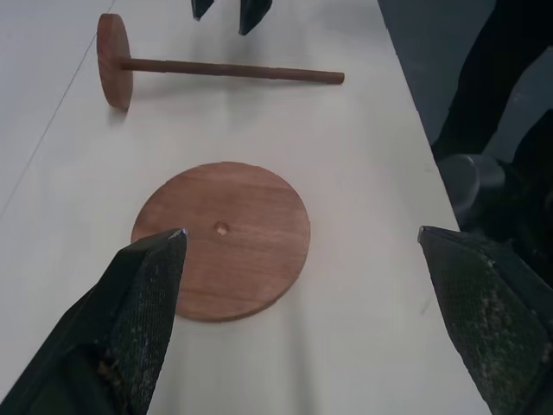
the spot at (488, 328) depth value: 7.0 centimetres
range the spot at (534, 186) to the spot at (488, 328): 43.9 centimetres
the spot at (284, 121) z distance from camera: 34.2 centimetres
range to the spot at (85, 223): 28.2 centimetres
